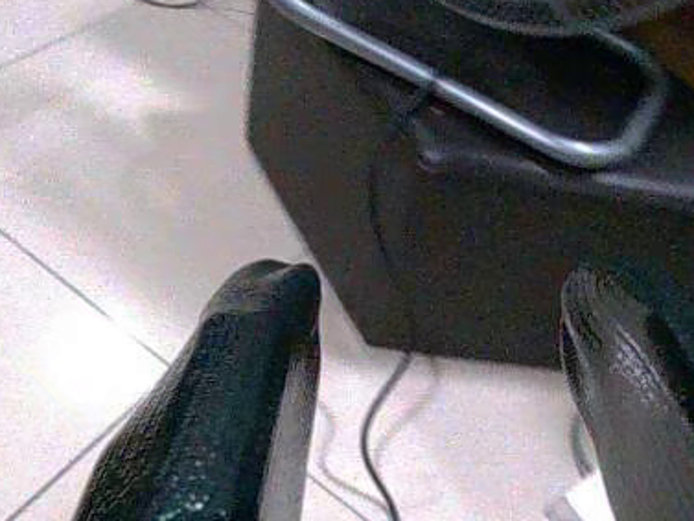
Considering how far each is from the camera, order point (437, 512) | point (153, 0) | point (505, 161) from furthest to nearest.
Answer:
point (153, 0) > point (437, 512) > point (505, 161)

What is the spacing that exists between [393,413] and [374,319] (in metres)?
0.110

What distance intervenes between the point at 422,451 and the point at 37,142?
67.2cm

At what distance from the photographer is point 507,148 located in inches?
27.76

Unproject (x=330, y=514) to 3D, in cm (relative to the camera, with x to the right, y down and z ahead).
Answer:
(-1.7, 26.5, 80.3)

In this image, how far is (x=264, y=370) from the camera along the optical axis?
2.74 inches

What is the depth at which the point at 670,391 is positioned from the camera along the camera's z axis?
0.069 metres

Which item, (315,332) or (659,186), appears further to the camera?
(659,186)

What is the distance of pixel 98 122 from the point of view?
3.613 feet

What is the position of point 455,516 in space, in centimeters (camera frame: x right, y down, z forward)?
(11.7, 27.5, 82.0)

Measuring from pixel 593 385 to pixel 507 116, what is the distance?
63.0cm

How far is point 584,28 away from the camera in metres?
0.638

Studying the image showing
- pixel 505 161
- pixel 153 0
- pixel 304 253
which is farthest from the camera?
pixel 153 0

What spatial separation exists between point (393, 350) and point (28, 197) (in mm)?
516

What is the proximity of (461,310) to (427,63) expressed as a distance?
0.283 m

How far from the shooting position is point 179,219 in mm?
1011

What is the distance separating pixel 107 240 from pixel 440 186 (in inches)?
18.82

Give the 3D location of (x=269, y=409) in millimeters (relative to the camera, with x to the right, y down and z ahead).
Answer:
(-7, 13, 66)

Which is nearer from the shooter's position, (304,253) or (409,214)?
(409,214)

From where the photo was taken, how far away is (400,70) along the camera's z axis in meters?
0.724

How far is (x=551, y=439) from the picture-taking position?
891 millimetres

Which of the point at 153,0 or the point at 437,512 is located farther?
the point at 153,0

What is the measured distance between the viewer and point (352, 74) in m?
0.757
